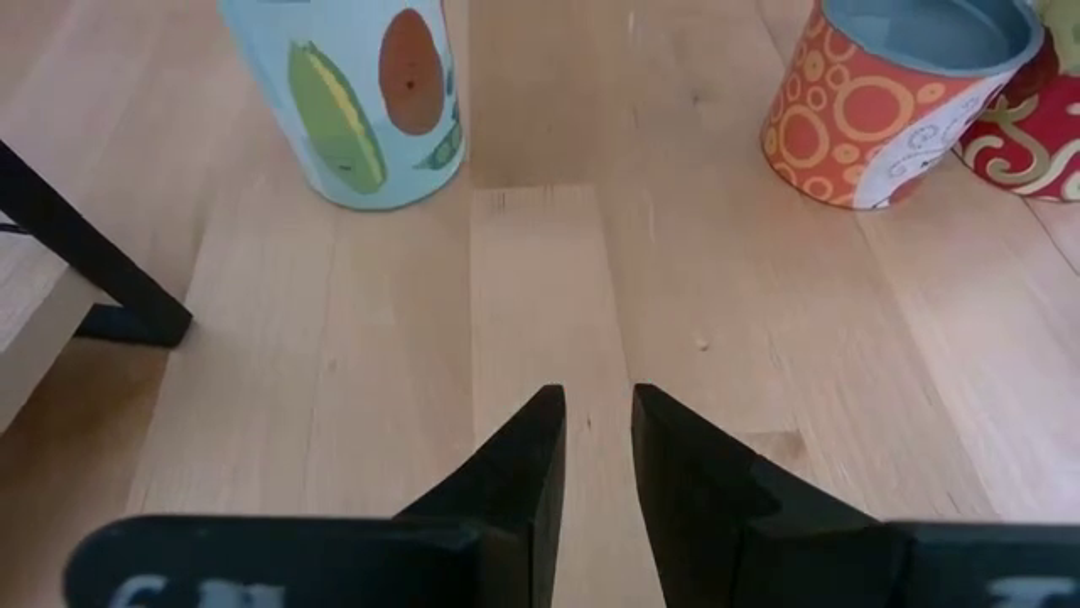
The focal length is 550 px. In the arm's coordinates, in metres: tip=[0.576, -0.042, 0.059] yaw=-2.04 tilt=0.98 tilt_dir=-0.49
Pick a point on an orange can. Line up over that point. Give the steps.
Orange can: pixel (883, 93)
Going straight down, the gripper lands at: (579, 485)
Offset right in the picture ≈ 0.091 m
Offset up in the picture ≈ 0.099 m
Picture right, in the arm's axes = (cos(yaw), sin(yaw)) = (cos(-2.04), sin(-2.04)) = (-0.452, -0.892)
Picture up, in the arm's axes = (-sin(yaw), cos(yaw)) = (0.892, -0.452)
Move = offset right × picture right + offset up × picture up = 0.091 × (-0.452, -0.892) + 0.099 × (0.892, -0.452) = (0.047, -0.126) m
New position = tip + move = (0.576, -0.042) + (0.047, -0.126) = (0.623, -0.168) m
Length of the move = √(0.047² + (-0.126)²) = 0.134 m
Lined up already (within 0.02 m)? 0.134 ≥ 0.02, so no
